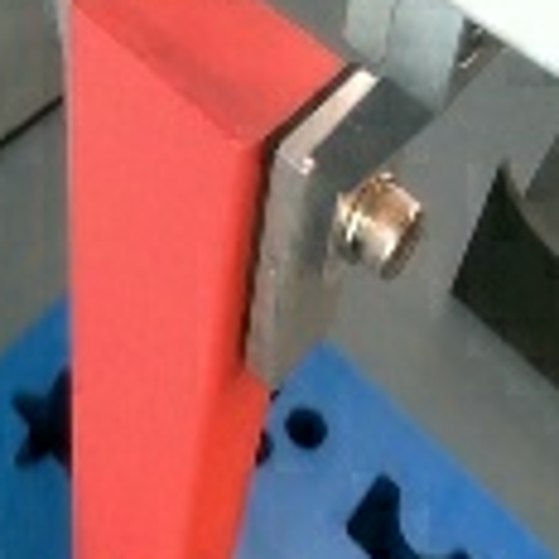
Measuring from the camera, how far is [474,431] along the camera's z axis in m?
0.426

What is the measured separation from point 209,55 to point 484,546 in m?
0.257

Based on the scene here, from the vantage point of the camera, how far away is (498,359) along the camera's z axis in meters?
0.454

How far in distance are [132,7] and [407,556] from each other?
9.92 inches

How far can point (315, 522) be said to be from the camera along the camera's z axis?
324 millimetres

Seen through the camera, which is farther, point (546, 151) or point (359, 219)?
point (546, 151)

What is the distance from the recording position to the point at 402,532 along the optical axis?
1.081ft

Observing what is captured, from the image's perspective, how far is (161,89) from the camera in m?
0.116

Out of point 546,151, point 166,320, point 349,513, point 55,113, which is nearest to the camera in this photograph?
point 166,320

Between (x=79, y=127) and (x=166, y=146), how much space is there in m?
0.023

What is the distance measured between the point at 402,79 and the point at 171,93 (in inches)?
1.32

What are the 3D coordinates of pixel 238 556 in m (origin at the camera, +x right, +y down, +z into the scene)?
(-0.017, 0.086, 0.309)

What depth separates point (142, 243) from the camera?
0.134 metres

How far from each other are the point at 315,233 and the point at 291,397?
24.2 centimetres

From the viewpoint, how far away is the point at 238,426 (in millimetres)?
156

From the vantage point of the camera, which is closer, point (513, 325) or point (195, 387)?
point (195, 387)

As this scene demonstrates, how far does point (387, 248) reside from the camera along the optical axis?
0.377 feet

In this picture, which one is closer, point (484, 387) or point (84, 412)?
point (84, 412)

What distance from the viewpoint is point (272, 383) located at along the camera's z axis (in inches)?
5.33

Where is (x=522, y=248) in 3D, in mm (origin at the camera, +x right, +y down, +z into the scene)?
(126, -11, 431)

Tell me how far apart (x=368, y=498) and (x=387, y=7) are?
269 millimetres

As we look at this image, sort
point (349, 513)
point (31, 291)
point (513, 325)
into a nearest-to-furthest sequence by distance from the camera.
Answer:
1. point (349, 513)
2. point (31, 291)
3. point (513, 325)

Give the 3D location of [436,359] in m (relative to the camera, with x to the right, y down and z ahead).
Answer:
(0.087, 0.035, 0.447)
